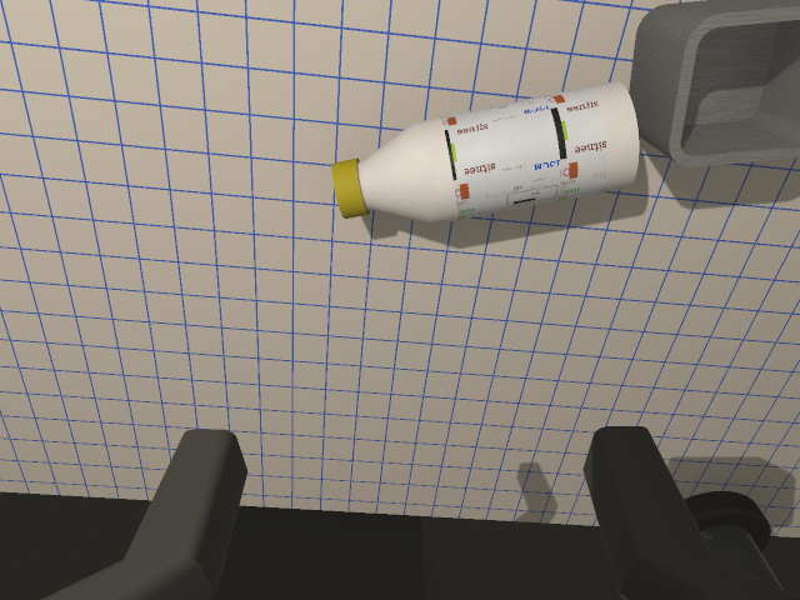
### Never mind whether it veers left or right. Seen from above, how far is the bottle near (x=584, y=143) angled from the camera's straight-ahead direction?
About 80°.

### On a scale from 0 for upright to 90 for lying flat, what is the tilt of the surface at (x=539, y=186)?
About 70°.

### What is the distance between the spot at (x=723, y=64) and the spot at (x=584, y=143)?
About 9.7cm.

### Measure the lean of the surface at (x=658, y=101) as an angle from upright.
About 0°.

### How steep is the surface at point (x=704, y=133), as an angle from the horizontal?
About 90°.

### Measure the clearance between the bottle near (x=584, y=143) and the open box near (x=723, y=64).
About 1.3cm.

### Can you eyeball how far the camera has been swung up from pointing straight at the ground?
About 31°.

